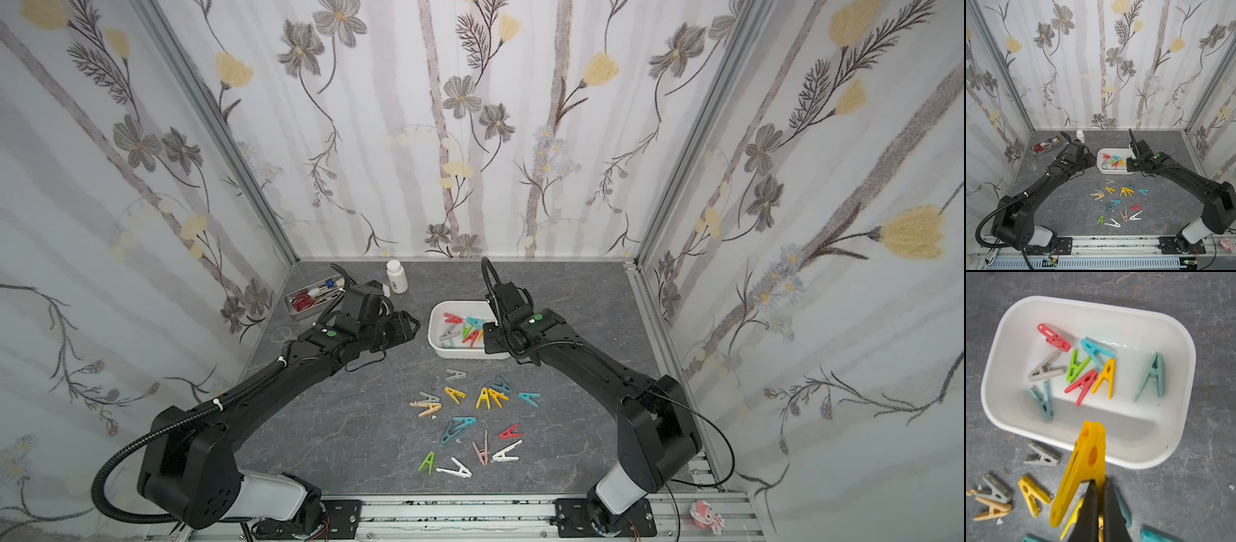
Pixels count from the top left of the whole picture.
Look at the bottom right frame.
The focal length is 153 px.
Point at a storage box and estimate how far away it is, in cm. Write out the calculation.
Position in the image: (1000, 341)
Edges: (989, 354), (1189, 401)
Apparent size = √((1189 − 989)² + (401 − 354)²) = 205 px
Actual size ≈ 24.5 cm
Depth = focal length × actual size ÷ apparent size = 153 × 24.5 ÷ 205 = 18.3 cm
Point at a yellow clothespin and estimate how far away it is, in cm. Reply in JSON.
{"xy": [1084, 465], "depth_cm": 7.7}
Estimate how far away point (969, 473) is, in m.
0.257
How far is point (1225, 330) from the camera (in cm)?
22.2
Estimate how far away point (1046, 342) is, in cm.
25.5
